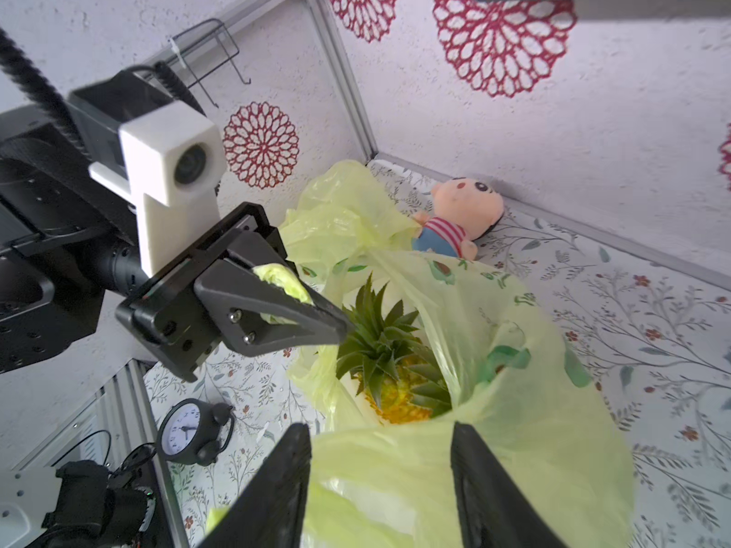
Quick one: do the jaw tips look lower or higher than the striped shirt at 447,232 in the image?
lower

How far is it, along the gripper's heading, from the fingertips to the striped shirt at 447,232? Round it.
40 cm

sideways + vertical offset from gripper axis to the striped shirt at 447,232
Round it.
10 cm right / 8 cm down

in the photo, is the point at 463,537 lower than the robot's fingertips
yes

